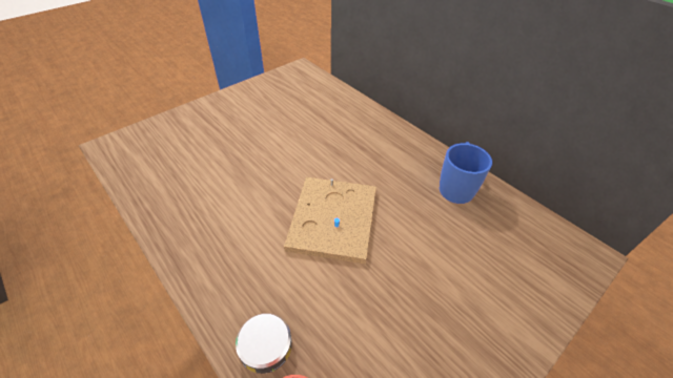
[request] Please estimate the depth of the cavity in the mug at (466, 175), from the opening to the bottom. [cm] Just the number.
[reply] 10.0
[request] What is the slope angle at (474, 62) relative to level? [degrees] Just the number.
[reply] 90
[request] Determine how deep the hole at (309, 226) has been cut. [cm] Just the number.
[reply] 0.5
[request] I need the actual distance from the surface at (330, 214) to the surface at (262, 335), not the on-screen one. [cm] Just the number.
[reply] 27.7
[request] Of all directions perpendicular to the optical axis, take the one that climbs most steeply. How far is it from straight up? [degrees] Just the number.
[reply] 47
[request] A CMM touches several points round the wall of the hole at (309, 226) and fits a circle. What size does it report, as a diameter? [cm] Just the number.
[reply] 3.1
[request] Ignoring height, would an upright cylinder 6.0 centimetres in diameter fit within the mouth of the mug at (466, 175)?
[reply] Yep
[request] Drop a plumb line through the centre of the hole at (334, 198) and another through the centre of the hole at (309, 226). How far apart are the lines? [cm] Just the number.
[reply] 9.0
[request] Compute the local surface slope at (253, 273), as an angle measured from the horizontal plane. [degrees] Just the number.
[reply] 0
